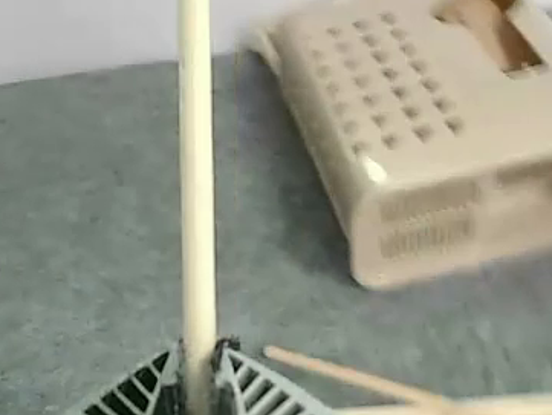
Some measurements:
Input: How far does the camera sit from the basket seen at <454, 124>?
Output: Roughly 34.4 cm.
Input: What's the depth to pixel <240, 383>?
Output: 12.2 cm, roughly.
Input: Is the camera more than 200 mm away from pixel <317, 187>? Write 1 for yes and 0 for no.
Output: 1
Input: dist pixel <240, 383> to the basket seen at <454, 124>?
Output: roughly 25.0 cm
